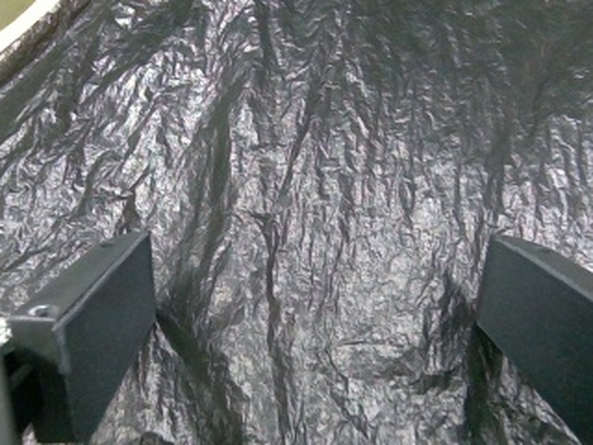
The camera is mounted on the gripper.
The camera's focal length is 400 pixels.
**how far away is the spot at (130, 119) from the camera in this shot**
Roughly 5.8in

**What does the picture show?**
Two dark gripper fingers are held over a shiny, wrinkled, dark plastic-like surface.

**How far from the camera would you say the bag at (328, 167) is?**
Roughly 5.6in

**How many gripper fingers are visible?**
Two.

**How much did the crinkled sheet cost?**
Can't tell from the photo.

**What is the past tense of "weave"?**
Wove.

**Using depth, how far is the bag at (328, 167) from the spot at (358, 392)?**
Roughly 2.9in

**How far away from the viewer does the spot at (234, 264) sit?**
Roughly 4.9in

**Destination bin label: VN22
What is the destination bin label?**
The destination bin label is VN22.

